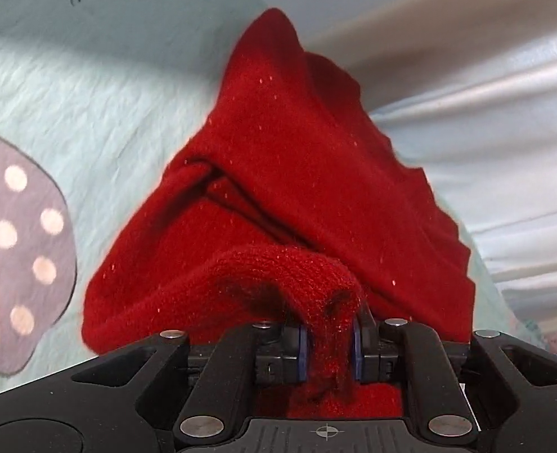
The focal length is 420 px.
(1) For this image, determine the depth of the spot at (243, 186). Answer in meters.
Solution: 0.304 m.
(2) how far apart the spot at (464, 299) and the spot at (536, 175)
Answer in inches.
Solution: 9.9 in.
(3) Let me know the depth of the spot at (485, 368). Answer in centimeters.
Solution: 7.9 cm.
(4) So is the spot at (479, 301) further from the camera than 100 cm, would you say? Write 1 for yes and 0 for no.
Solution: 0
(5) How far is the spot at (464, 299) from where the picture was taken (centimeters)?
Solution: 49.8 cm.
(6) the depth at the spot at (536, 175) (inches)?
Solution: 22.7 in.
